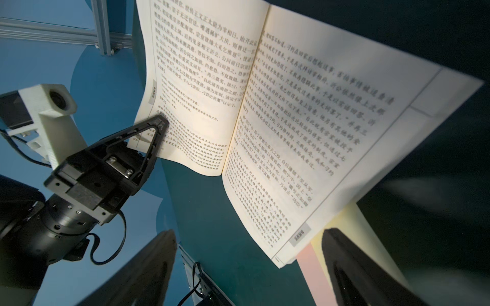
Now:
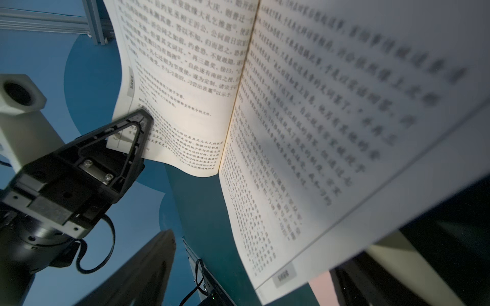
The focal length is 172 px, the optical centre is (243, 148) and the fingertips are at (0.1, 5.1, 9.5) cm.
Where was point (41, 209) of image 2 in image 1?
[77, 195]
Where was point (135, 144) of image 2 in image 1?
[153, 144]
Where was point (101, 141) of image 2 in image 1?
[123, 141]
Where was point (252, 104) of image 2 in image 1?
[259, 114]
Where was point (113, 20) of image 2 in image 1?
[148, 44]
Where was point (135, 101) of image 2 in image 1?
[155, 108]
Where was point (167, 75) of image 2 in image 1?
[187, 86]
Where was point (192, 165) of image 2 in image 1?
[199, 163]
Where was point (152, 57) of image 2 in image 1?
[177, 72]
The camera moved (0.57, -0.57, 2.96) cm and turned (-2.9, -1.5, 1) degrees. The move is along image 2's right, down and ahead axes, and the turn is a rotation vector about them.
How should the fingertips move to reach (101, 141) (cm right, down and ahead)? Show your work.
In image 1: (123, 141)
Lens distortion: small
Without the rotation = (123, 141) rotated by (2.9, 1.5, -1) degrees = (129, 134)
Shift in x = 129 - 101 = 28 px
Pixels from centre = 129 - 243 = -114 px
Depth = (focal length × move right - pixels from centre × move ahead) / shift = (172 × 0.57 - (-114) × 2.96) / 28 = (98.04 - (-337.44)) / 28 = 435.48 / 28 = 15.6 cm
Right of the camera = (x - centre x) × depth / focal length = (101 - 243) × 15.6 / 172 = -12.9 cm
Down from the camera = (y - centre y) × depth / focal length = (141 - 148) × 15.6 / 172 = -0.6 cm
Offset = (right, down, depth) - fingertips = (-12.9, -0.6, 15.6) - (0.1, 5.1, 9.5) = (-13.0, -5.7, 6.1) cm
Would closing now pinch that exact spot? no
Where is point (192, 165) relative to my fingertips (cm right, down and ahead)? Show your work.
In image 1: (199, 163)
Lens distortion: small
Without the rotation = (199, 163) rotated by (2.9, 1.5, -1) degrees = (204, 155)
Shift in x = 204 - 192 = 12 px
Pixels from centre = 204 - 243 = -39 px
Depth = (focal length × move right - pixels from centre × move ahead) / shift = (172 × 0.57 - (-39) × 2.96) / 12 = (98.04 - (-115.44)) / 12 = 213.48 / 12 = 17.8 cm
Right of the camera ≈ -5.3 cm
Down from the camera ≈ 1.6 cm
Offset = (right, down, depth) - fingertips = (-5.3, 1.6, 17.8) - (0.1, 5.1, 9.5) = (-5.4, -3.5, 8.3) cm
Would closing now pinch that exact spot? no
